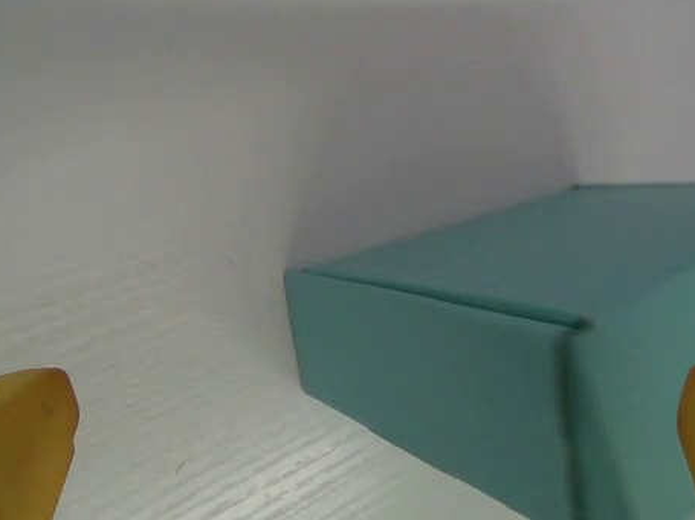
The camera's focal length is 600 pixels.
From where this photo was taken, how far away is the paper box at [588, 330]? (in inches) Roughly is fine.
4 inches

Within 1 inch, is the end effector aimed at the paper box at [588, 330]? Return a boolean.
false

